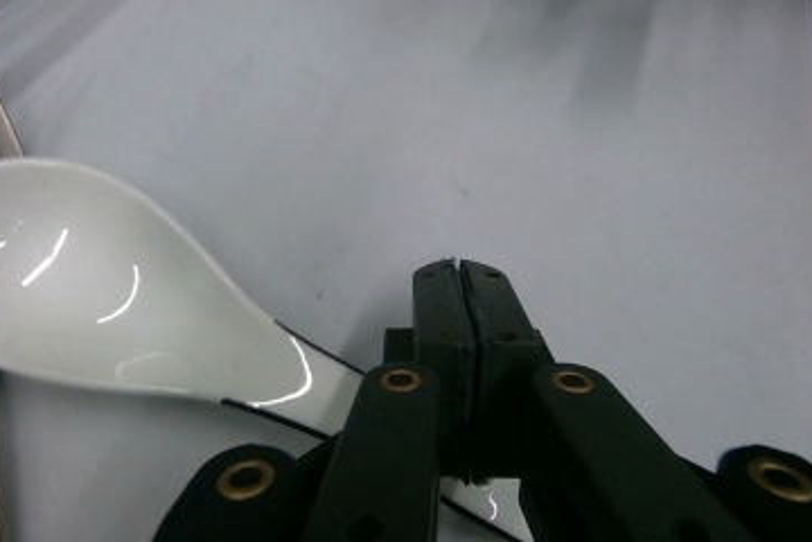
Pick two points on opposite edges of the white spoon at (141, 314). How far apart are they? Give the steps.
Actual size ~ 3.9 cm
Opposite edges: (127, 391), (161, 209)
Size in pixels = sqrt((161 - 127)**2 + (391 - 209)**2) = 185 px
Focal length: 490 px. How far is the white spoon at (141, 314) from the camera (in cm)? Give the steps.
Distance = focal length * actual size / size in pixels = 490 * 3.9 / 185 = 10.3 cm
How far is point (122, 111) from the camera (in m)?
0.138
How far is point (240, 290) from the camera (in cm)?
10.6
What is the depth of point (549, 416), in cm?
6.4
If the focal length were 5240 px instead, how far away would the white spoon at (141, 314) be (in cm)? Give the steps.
Distance = focal length * actual size / size in pixels = 5240 * 3.9 / 185 = 110.5 cm
